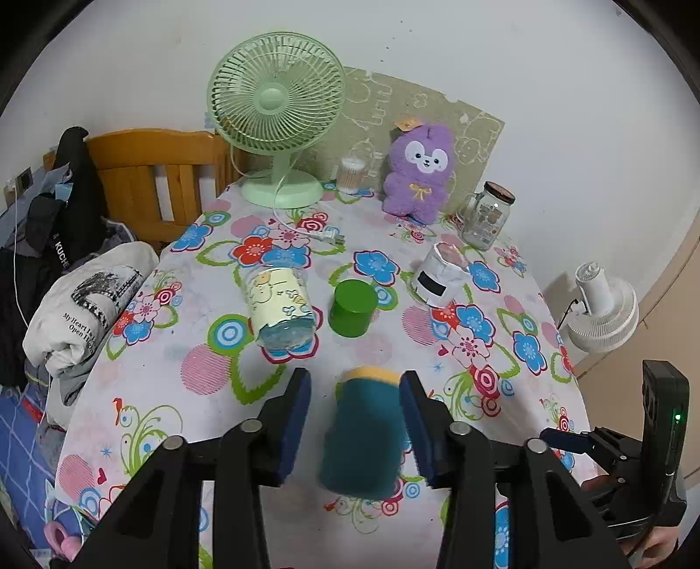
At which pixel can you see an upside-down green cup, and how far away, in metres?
(352,308), 0.283 metres

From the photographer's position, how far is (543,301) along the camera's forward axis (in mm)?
476

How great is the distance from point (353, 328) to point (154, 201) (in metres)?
0.746

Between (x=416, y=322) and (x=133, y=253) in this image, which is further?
(x=133, y=253)

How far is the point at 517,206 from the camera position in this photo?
23.21 inches

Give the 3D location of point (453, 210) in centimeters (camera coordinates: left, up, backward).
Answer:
(-25.6, 24.1, -62.0)

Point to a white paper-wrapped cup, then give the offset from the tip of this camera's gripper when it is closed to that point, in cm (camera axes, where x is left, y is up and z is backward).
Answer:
(439, 280), offset (-11.7, 6.8, -21.6)

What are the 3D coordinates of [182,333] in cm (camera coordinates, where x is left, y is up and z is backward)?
(19.4, -3.3, -26.3)

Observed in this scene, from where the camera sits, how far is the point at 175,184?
55.4 centimetres

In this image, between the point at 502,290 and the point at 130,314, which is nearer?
the point at 130,314

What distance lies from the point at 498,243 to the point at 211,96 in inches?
26.90

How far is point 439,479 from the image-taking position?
65mm

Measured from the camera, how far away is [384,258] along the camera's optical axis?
1.416 feet

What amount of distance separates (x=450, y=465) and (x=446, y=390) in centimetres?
24.5

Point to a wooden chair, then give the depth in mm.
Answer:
(148, 174), 527 mm

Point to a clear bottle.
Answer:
(280, 306)

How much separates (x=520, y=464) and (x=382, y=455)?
136 millimetres

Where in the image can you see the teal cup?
[365,433]

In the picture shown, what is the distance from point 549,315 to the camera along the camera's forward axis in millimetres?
450

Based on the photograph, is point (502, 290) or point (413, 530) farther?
point (502, 290)

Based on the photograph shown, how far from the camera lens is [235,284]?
329 mm

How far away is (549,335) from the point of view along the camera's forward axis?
40.5cm
